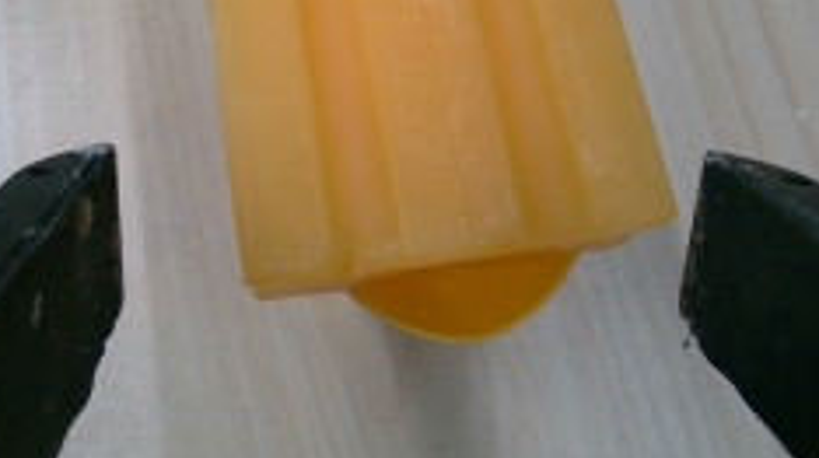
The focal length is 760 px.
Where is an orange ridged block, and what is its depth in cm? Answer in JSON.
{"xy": [446, 148], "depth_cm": 12.5}
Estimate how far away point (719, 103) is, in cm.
22.0
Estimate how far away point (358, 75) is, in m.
0.129
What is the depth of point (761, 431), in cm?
19.3
